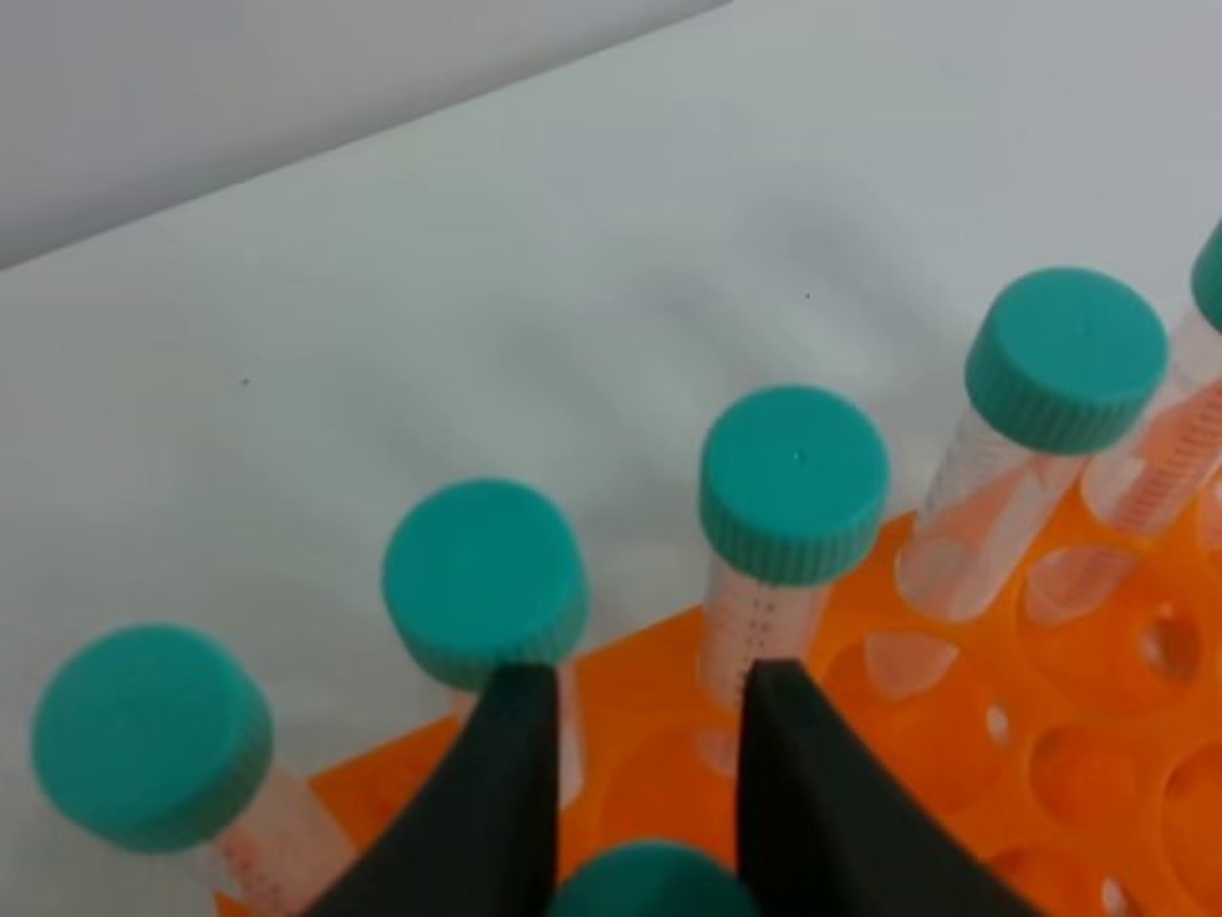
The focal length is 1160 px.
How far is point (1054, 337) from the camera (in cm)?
13.1
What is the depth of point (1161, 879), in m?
0.166
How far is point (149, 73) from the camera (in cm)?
29.1
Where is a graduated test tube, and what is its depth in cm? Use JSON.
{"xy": [485, 591], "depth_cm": 11.7}
